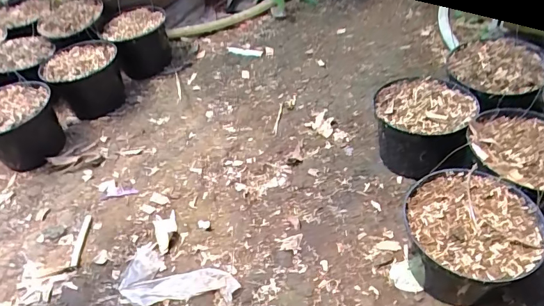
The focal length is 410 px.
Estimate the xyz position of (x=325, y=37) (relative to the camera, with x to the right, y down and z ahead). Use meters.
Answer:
(0.119, -0.256, 0.916)

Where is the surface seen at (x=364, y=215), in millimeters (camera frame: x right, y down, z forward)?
(135, 92, 598)

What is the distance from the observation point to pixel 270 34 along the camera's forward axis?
993 mm

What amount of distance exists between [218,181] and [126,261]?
18.7cm

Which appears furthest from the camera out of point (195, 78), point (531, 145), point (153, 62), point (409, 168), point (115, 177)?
point (153, 62)

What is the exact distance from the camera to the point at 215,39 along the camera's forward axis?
101.0 centimetres

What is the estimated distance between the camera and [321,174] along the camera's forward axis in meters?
0.67

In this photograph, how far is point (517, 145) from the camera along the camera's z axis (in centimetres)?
52.7

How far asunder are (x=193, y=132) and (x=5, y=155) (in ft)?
1.10

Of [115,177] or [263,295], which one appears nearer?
[263,295]

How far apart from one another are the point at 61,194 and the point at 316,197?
439 mm

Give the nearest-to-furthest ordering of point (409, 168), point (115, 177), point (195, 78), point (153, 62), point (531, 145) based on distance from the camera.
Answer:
point (531, 145), point (409, 168), point (115, 177), point (195, 78), point (153, 62)

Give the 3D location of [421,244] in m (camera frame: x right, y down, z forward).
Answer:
(0.168, 0.103, 0.462)

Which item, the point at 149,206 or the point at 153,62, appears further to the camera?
the point at 153,62

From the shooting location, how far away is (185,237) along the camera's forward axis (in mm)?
618

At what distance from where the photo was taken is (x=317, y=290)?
534 millimetres

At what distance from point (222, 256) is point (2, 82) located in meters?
0.58

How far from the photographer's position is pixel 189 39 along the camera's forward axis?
1026 millimetres

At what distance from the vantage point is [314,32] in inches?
37.00

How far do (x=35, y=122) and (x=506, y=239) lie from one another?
0.73 metres

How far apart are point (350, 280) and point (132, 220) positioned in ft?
1.14

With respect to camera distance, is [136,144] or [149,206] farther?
[136,144]

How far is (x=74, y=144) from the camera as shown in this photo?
2.624 ft
